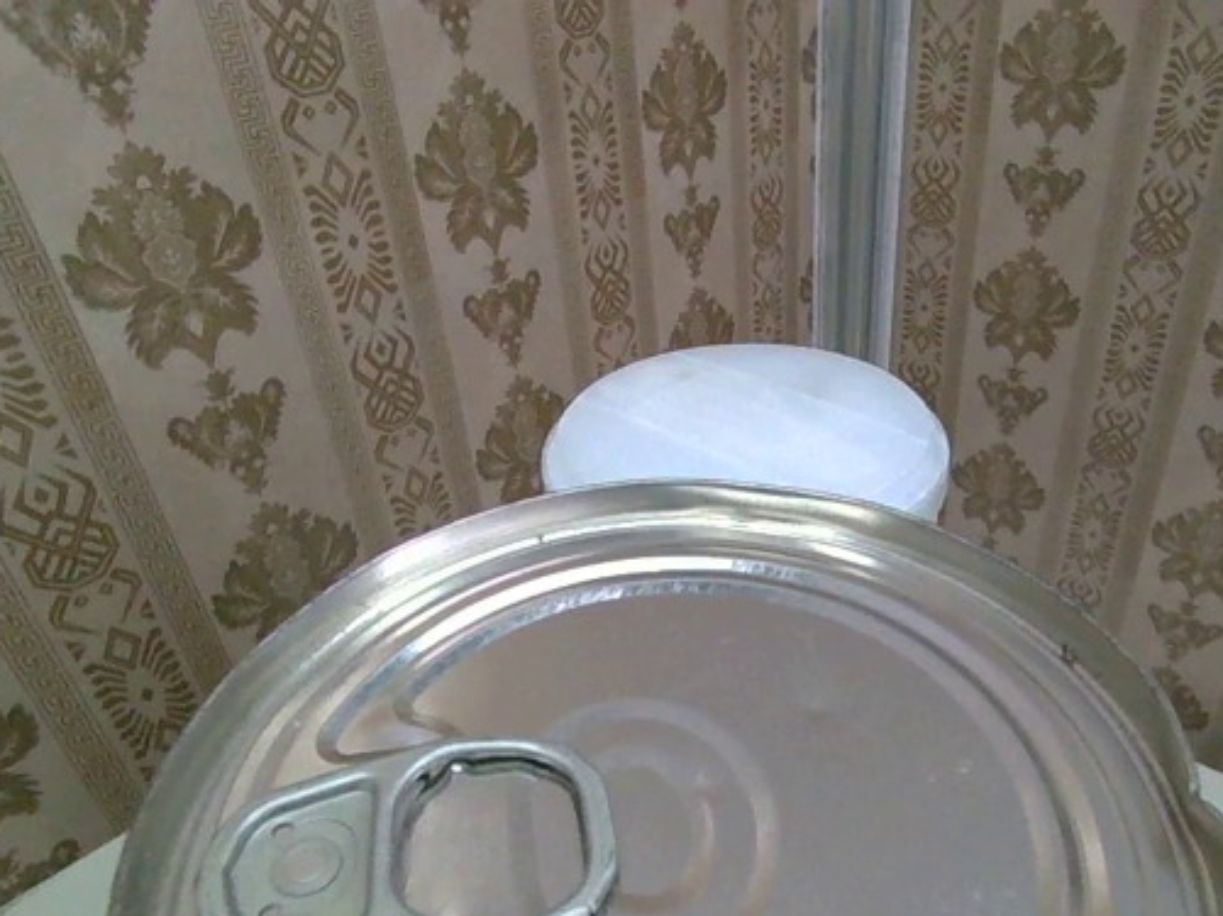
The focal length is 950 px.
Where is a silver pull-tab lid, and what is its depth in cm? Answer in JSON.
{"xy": [296, 885], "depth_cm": 7.0}
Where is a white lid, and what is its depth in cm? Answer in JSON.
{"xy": [784, 416], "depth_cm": 18.0}
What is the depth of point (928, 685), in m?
0.087
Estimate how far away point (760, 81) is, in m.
0.533
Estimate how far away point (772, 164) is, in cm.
56.7
